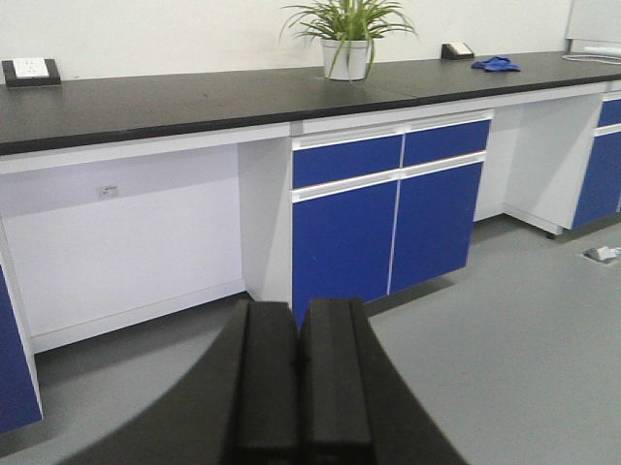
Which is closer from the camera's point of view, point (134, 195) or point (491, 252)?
point (134, 195)

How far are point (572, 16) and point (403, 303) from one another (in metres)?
2.015

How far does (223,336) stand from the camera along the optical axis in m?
0.102

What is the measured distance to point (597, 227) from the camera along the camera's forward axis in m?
2.394

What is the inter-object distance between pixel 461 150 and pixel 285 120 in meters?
0.702

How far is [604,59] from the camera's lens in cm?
237.9

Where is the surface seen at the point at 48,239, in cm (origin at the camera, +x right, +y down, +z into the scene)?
(-70.3, 7.3, 135.1)

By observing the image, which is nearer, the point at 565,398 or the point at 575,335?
the point at 565,398

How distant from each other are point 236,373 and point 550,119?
238.0 cm

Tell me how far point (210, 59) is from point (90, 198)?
706mm

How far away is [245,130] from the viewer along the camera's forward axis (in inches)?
44.88

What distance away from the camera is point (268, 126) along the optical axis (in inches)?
46.07

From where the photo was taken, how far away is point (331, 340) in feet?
0.319

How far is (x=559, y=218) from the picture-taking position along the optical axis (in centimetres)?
219.1

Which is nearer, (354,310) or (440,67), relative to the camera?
(354,310)

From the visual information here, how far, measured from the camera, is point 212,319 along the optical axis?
167.4 centimetres

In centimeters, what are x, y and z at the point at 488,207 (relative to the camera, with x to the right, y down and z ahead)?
(93.2, -3.0, 237.8)

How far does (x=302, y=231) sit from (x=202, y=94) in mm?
482

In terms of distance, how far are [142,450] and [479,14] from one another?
105.05 inches

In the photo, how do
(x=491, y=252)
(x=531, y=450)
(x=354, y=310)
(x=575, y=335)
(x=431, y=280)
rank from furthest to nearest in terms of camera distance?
(x=491, y=252)
(x=431, y=280)
(x=575, y=335)
(x=531, y=450)
(x=354, y=310)

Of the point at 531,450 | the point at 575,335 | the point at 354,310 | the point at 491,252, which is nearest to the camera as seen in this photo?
the point at 354,310

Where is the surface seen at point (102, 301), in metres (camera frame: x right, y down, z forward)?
(-0.614, 0.275, 1.504)

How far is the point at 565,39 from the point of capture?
2.770 metres
